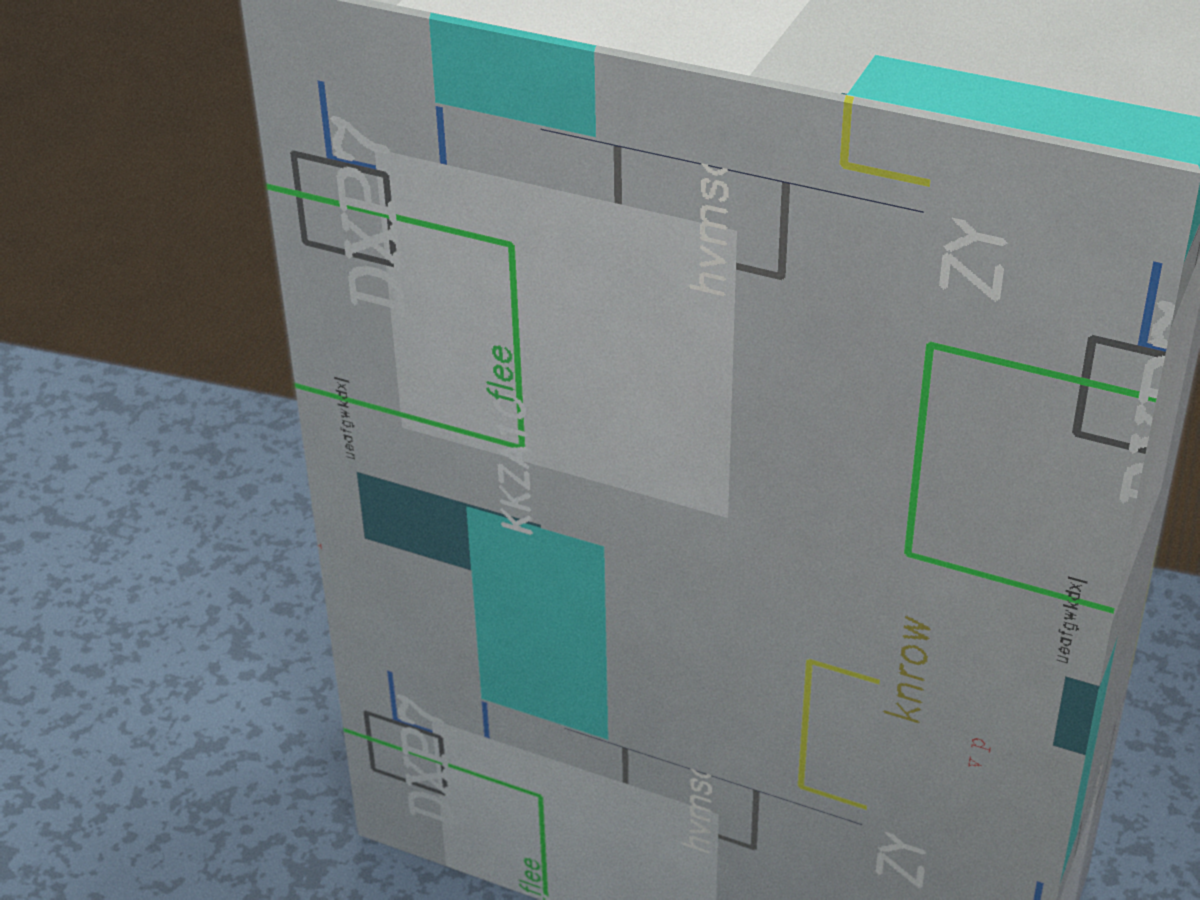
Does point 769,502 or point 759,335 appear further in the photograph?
point 769,502

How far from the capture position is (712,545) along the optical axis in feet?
1.217

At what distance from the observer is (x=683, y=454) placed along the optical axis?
14.19 inches

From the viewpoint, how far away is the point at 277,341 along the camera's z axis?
192.5cm

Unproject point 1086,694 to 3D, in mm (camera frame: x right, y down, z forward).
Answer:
(86, 43, 354)

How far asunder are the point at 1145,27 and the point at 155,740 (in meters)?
0.305

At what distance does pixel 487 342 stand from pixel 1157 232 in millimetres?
124

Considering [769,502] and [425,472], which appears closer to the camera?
[769,502]

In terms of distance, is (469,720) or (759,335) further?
(469,720)

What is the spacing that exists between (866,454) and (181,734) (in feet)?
0.763

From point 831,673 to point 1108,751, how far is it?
80 millimetres

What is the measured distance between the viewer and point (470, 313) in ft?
1.188

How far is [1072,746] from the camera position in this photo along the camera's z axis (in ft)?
1.190

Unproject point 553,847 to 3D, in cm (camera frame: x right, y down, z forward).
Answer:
(-1.0, 8.9, 44.8)

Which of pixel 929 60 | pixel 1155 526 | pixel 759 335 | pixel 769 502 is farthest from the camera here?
pixel 1155 526

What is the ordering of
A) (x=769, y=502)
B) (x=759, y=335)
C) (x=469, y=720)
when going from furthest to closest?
(x=469, y=720)
(x=769, y=502)
(x=759, y=335)

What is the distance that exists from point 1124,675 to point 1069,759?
4.9cm

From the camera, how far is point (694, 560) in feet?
1.231

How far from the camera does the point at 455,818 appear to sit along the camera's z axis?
1.499 feet

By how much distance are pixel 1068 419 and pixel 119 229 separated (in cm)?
186.8

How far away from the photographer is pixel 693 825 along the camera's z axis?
422 mm

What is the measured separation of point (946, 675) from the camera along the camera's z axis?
1.199 ft

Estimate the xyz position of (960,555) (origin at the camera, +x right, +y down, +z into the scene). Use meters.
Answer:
(0.062, 0.018, 0.347)
